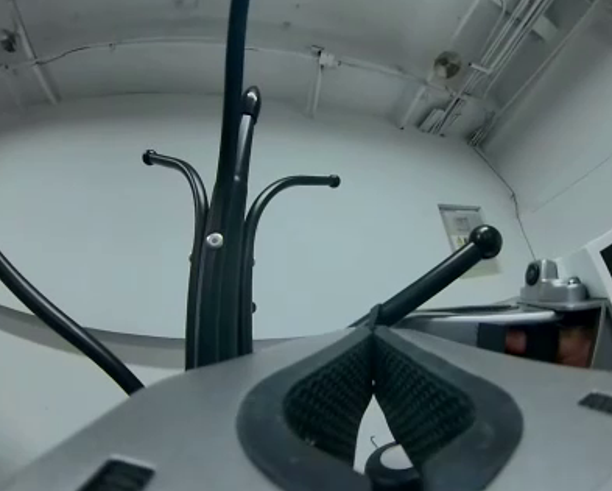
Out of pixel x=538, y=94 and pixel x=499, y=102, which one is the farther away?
Pixel x=499, y=102, by depth.
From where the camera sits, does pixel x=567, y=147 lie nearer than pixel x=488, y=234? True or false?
False
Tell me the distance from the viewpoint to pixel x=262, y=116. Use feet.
It's about 5.0 feet away.
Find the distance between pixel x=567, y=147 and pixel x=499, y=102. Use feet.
Somewhere around 2.6 feet.
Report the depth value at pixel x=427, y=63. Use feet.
About 4.3 feet.
